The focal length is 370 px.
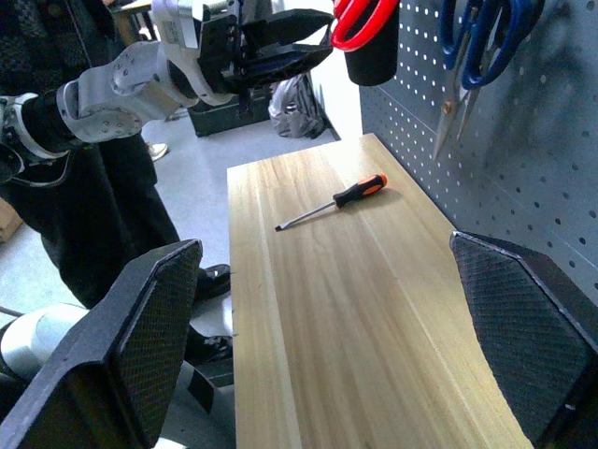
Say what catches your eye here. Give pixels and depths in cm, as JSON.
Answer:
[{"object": "screwdriver", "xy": [330, 202], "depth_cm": 54.8}]

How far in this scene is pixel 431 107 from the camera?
44.0cm

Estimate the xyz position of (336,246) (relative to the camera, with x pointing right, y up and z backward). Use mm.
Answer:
(56, -31, -477)

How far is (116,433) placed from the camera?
0.211ft

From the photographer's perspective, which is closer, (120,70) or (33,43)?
(120,70)

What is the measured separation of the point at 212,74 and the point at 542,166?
27.3cm

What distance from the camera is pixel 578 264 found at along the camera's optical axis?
11.03 inches

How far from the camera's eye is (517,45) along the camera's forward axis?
24.7 centimetres

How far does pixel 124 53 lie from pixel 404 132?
399mm

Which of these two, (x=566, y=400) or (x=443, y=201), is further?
(x=443, y=201)

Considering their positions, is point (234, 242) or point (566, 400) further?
point (234, 242)

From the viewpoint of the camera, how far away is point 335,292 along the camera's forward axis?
0.417m

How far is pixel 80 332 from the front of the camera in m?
0.063

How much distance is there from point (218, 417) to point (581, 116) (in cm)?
51.9

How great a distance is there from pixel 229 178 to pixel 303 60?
1.378 feet

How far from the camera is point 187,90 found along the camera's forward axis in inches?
12.86

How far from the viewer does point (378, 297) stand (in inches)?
15.65

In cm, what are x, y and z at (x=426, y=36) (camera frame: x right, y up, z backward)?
(14.2, 19.8, -39.0)
